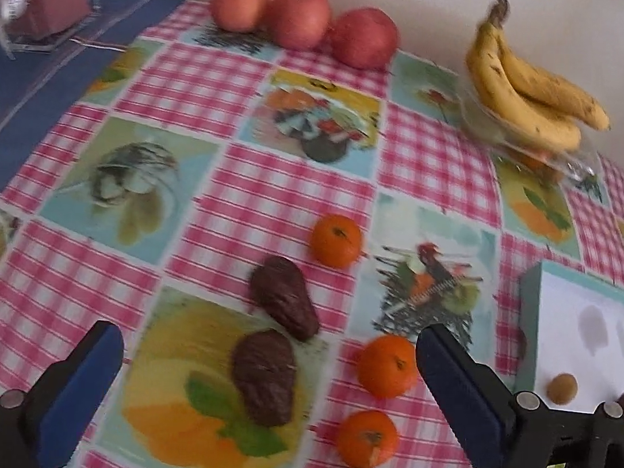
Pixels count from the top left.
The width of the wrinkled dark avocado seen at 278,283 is 3 cm.
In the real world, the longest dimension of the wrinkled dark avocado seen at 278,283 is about 5 cm.
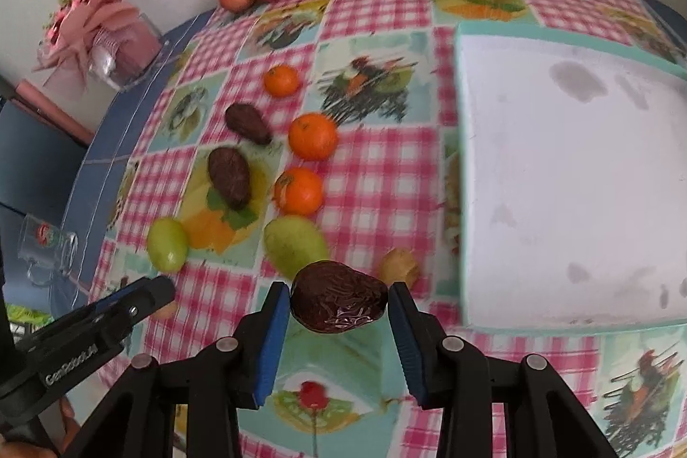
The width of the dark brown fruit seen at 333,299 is 4 cm.
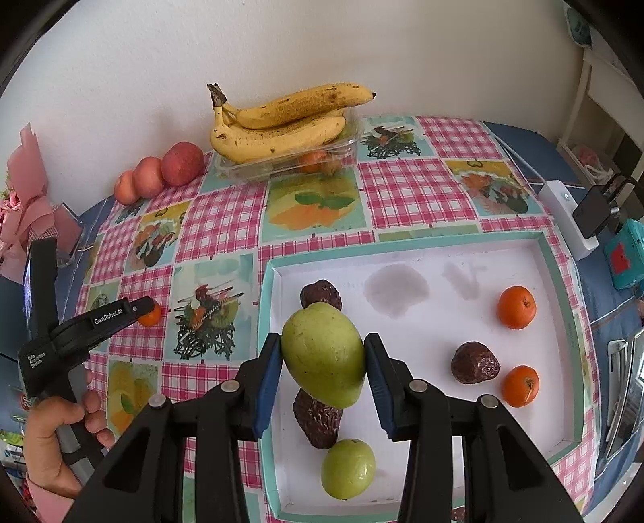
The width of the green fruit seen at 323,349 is 4 cm.
